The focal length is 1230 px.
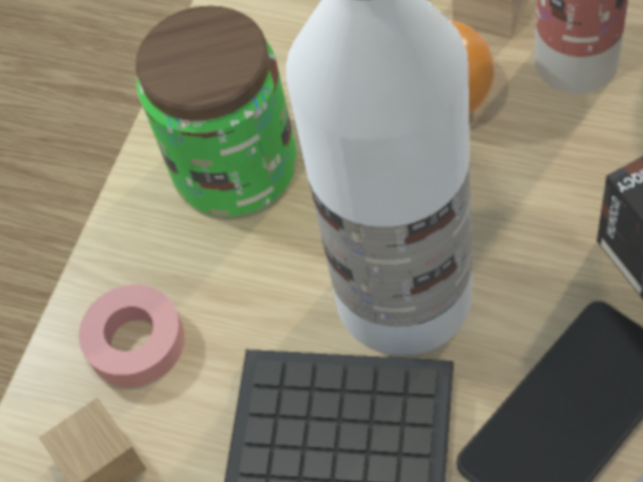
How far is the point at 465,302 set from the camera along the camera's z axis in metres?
0.758

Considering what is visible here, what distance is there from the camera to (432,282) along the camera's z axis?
0.698 meters

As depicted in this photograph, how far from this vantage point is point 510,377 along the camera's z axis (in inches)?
29.68

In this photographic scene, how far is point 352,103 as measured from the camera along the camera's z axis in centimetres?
56.5

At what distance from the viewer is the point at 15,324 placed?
1859 mm

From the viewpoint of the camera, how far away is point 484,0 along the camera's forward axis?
0.865m

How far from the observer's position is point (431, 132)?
58.0 cm
